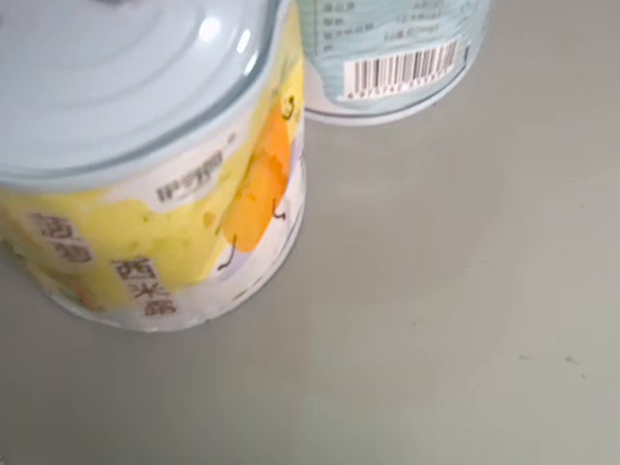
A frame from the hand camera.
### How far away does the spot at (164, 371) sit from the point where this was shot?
14.7 cm

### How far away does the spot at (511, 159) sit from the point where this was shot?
17.0 cm

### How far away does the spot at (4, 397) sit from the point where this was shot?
14.5 cm

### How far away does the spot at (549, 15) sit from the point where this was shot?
19.0 cm

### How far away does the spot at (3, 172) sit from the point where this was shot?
10.0 cm

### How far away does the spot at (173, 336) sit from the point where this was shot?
15.1 cm

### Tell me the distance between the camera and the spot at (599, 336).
14.8 cm

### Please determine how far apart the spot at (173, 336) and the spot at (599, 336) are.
10.1 cm

